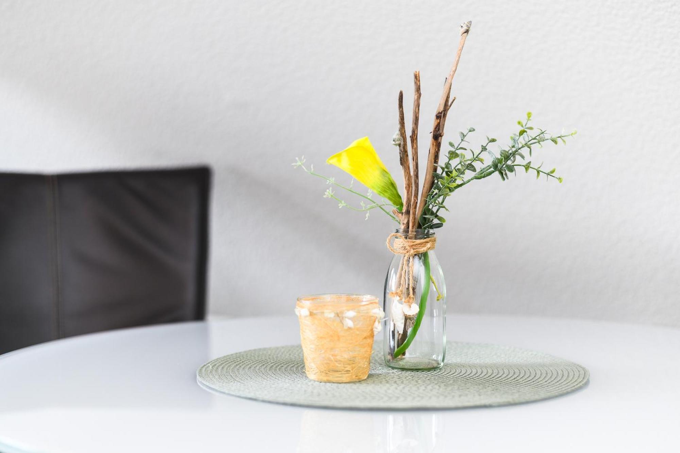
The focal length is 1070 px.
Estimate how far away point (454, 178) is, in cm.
105.1
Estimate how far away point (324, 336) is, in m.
1.001
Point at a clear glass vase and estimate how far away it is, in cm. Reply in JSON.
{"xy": [419, 319], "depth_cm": 105.7}
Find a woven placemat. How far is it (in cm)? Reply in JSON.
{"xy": [397, 385], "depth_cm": 99.6}
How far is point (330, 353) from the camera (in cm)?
100.8
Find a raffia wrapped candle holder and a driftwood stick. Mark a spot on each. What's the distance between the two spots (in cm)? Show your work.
Raffia wrapped candle holder: pixel (338, 335), depth: about 99.7 cm
Driftwood stick: pixel (440, 122), depth: about 107.9 cm
Gap in the image plane: about 23.0 cm
Depth gap = 107.9 - 99.7 = 8.2 cm
Total distance = sqrt(gap in the image plane^2 + depth gap^2) = sqrt(23.0^2 + 8.2^2) = 24.4 cm
